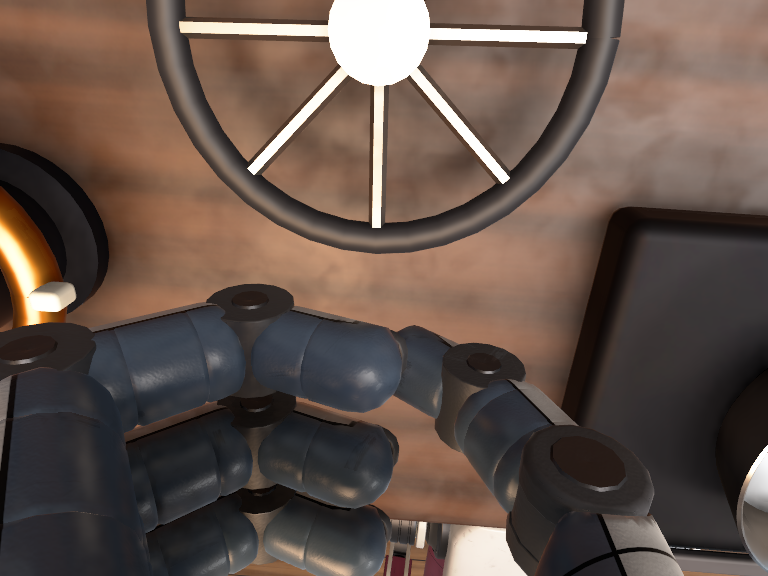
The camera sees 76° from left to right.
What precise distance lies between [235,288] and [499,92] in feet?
0.694

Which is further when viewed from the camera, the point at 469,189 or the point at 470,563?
the point at 470,563

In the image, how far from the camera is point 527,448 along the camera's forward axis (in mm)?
89

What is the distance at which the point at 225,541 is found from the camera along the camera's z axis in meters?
0.101

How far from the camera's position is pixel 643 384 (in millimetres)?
281

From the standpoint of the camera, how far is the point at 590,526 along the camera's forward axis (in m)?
0.074

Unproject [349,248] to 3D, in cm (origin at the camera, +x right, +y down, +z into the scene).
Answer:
(-1.7, -1.9, 23.8)

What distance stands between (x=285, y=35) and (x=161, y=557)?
19.0 centimetres

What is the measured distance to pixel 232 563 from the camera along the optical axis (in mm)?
101

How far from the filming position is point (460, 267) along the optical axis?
0.982 ft

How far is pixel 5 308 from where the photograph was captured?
0.249m

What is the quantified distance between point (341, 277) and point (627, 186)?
17.3 cm

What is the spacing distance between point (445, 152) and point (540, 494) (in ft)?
0.718

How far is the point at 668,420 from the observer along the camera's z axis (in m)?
0.290

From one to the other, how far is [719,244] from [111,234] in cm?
33.9

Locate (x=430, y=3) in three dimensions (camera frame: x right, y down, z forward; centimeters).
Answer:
(2.3, -14.0, 24.2)

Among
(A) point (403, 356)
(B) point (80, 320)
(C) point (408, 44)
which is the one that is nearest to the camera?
(A) point (403, 356)

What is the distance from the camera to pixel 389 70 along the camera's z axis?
197 millimetres

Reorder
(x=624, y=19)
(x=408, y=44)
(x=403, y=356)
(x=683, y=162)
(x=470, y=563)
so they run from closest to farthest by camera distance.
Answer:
(x=403, y=356) → (x=408, y=44) → (x=624, y=19) → (x=683, y=162) → (x=470, y=563)

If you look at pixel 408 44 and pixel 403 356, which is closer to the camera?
pixel 403 356

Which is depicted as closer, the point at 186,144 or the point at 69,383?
the point at 69,383

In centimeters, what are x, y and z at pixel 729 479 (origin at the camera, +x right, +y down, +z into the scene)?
(18.8, 10.4, 26.8)

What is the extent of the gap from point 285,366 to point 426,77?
16.5 cm
